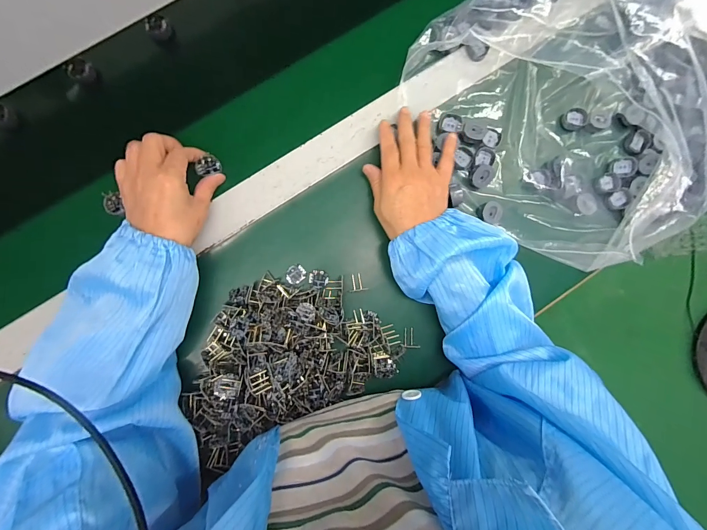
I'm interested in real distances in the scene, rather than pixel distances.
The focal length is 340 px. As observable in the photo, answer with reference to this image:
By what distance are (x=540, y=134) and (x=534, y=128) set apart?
0.037 feet

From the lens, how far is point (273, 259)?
423mm

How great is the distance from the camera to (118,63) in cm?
54.8

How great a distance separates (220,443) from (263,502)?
17.9cm

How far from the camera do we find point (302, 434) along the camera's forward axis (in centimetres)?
34.4

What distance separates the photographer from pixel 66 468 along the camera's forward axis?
296mm

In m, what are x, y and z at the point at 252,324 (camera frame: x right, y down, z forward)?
(-0.115, 0.067, 0.386)

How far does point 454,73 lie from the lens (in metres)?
0.441

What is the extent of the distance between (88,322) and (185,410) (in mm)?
139

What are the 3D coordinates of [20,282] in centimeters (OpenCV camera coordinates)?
(-46.0, 2.4, 47.2)

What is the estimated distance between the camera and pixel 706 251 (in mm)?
1236

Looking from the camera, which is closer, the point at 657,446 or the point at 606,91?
the point at 606,91

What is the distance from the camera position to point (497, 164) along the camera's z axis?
0.434 m

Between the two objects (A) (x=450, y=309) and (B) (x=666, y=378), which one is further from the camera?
(B) (x=666, y=378)

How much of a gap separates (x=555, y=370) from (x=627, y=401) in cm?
140.1

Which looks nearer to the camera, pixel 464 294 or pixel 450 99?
pixel 464 294

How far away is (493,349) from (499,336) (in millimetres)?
15

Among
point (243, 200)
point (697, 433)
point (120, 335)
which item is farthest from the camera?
point (697, 433)

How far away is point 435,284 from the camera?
375mm

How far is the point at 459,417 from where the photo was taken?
0.313 metres

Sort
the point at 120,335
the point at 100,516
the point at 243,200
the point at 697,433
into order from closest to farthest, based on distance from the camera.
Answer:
1. the point at 100,516
2. the point at 120,335
3. the point at 243,200
4. the point at 697,433

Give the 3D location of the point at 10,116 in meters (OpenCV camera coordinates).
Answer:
(-0.404, -0.175, 0.402)

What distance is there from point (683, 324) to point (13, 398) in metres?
1.788
